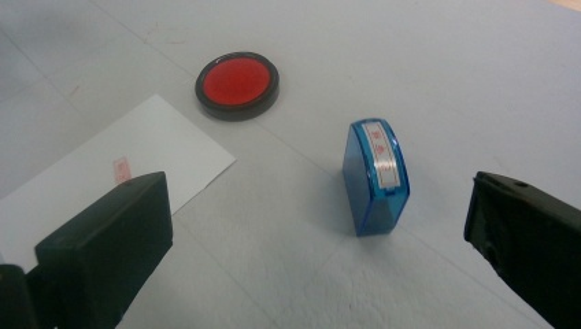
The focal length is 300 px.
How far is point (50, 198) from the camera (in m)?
0.210
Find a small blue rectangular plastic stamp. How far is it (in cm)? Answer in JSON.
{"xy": [374, 166], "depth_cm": 14.2}
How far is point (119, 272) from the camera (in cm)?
6.6
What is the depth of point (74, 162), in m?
0.225
